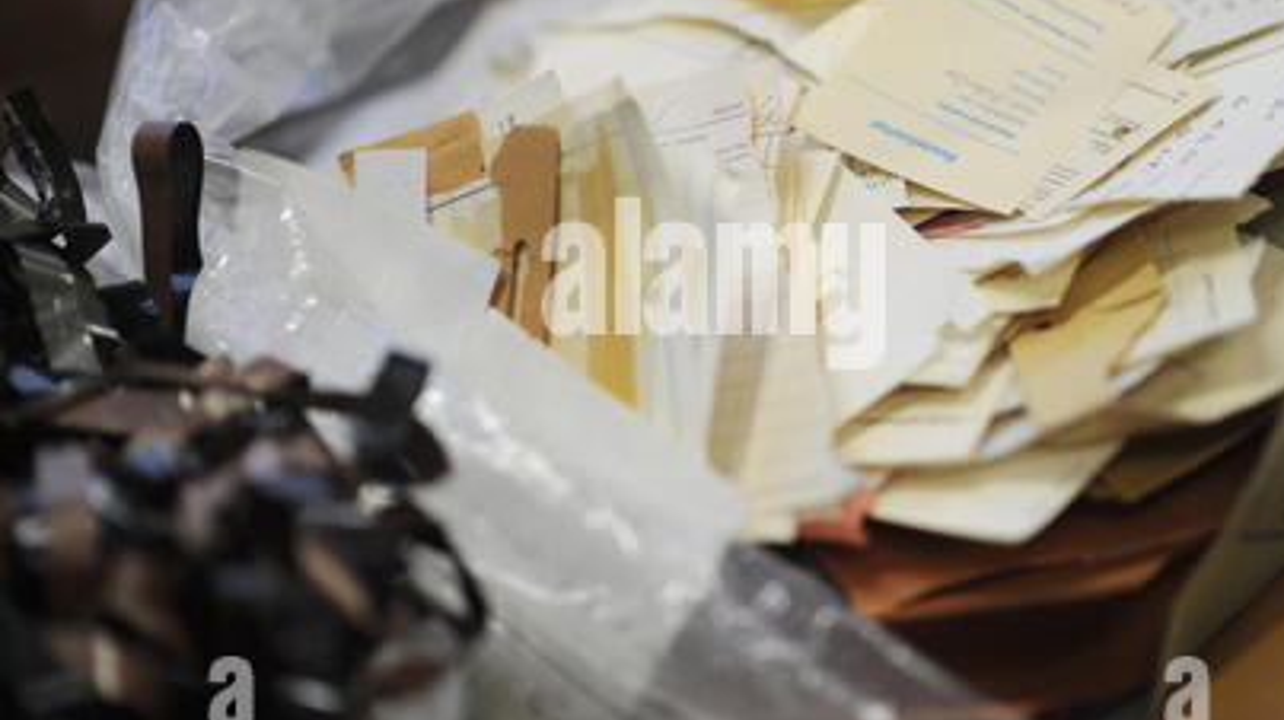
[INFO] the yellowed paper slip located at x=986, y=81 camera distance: 0.639m
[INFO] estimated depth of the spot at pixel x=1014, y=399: 0.550m
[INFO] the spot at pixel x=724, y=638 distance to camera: 0.511m
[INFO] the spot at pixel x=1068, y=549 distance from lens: 0.543m
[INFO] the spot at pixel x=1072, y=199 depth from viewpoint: 0.594m
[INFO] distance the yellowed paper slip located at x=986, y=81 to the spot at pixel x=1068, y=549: 0.175m
